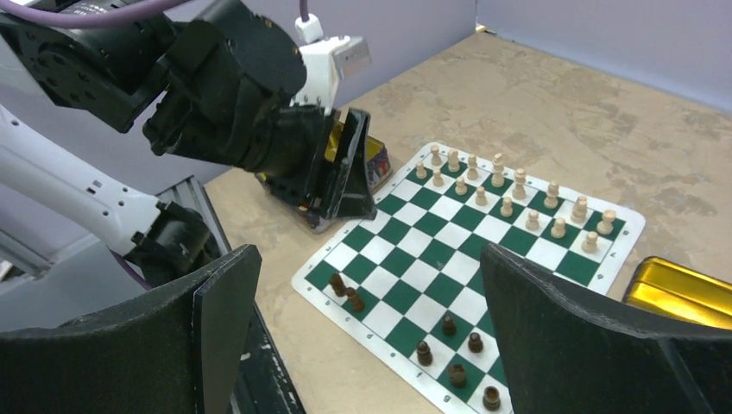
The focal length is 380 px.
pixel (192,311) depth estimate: 0.095 m
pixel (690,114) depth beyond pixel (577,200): 0.091 m
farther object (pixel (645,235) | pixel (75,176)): Pixel (645,235)
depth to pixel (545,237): 0.472 m
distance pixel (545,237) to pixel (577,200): 0.059 m
